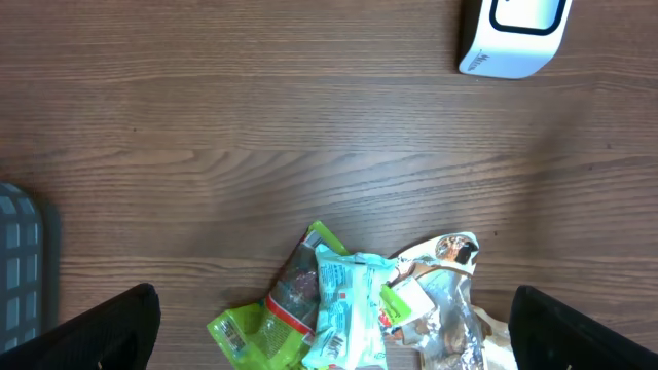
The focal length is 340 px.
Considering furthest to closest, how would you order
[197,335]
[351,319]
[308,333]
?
[197,335] > [308,333] > [351,319]

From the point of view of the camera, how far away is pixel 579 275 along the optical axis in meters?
0.390

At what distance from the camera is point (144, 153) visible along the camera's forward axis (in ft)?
1.273

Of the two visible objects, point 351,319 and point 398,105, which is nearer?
point 351,319

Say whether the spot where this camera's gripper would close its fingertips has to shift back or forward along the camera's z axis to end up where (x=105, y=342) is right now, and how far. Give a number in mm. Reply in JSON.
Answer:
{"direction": "back", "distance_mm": 22}

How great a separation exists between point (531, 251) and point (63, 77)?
590mm

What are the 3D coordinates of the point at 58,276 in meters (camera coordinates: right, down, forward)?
(-0.312, 0.103, 0.377)

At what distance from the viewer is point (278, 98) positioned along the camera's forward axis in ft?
1.296

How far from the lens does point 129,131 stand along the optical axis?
389 mm

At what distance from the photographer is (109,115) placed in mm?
390

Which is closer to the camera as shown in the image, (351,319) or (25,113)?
(351,319)

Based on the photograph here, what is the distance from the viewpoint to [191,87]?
1.291ft

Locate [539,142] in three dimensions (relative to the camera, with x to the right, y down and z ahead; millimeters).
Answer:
(250, -53, 399)

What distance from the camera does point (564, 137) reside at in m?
0.400

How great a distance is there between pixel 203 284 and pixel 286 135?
19.7 centimetres

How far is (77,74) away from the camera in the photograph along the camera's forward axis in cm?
39.2

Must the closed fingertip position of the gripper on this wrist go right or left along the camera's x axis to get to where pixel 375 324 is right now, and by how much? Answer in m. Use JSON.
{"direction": "right", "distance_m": 0.043}

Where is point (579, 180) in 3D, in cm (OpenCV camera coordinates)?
(29.8, -0.7, 39.7)

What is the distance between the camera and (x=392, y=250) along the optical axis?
38.8cm

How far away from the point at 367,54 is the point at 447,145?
0.145 meters

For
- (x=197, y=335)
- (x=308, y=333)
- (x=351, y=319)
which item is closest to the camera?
(x=351, y=319)

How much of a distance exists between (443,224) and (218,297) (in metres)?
0.274

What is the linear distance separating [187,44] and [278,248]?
26.5 cm

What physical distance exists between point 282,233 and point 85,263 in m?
0.228

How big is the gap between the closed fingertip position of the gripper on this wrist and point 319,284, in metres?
0.245

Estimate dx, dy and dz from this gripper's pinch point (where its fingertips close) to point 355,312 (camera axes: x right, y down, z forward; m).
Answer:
(0.024, 0.086, 0.219)
